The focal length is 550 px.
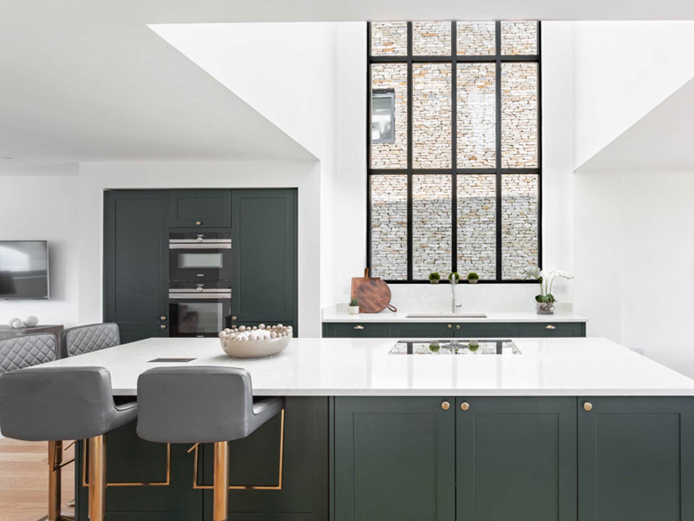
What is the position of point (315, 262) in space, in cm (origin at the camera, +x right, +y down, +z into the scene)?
(-28, 2, 482)

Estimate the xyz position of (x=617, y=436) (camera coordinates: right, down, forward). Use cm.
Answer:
(115, 75, 232)

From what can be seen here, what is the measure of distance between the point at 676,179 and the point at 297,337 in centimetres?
405

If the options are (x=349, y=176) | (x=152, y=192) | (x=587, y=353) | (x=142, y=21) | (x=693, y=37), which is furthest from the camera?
(x=349, y=176)

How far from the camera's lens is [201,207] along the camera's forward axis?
16.0ft

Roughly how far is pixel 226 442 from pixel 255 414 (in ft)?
0.56

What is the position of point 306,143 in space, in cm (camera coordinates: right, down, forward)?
(-33, -95, 443)

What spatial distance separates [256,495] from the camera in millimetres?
2504

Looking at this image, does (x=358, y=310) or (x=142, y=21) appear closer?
(x=142, y=21)

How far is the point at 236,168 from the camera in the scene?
4.86 m

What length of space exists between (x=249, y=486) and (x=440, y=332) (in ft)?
9.38

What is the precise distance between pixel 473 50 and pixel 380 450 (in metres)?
4.89

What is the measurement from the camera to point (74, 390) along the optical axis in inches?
81.8

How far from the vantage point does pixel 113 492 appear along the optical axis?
2.57 m

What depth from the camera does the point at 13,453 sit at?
4.09 m

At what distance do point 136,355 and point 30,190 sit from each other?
3.56 metres

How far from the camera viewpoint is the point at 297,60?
4375 millimetres

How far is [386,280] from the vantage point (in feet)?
19.3

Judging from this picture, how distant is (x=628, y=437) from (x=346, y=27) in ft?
16.4

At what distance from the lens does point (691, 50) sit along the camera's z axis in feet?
8.53

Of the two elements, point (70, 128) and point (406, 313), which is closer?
point (70, 128)

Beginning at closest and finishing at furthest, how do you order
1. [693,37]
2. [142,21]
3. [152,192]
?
1. [142,21]
2. [693,37]
3. [152,192]

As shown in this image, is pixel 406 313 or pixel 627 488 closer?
pixel 627 488
